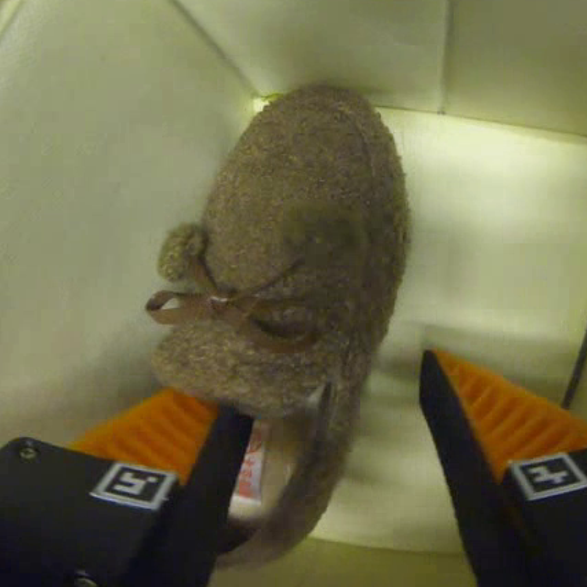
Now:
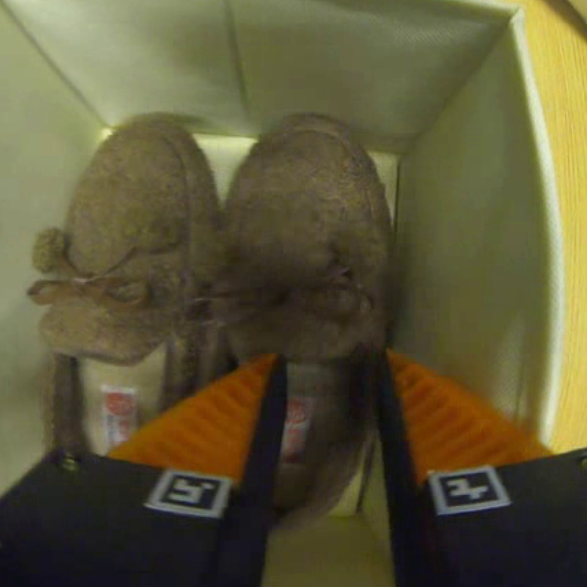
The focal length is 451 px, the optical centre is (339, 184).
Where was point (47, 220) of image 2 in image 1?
[179, 213]
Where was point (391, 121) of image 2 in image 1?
out of view
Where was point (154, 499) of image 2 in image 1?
on the gripper
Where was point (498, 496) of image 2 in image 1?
on the gripper
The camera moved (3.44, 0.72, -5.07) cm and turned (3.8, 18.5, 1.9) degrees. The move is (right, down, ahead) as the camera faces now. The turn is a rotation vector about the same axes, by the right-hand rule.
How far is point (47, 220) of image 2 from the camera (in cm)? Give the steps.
Match in image 1: (179, 213)
Lens distortion: too large to triangulate
Depth by eye ≈ 18.2 cm
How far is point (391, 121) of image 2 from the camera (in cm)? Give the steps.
Match in image 1: out of view, so can't triangulate
Depth by eye ≈ 20.4 cm
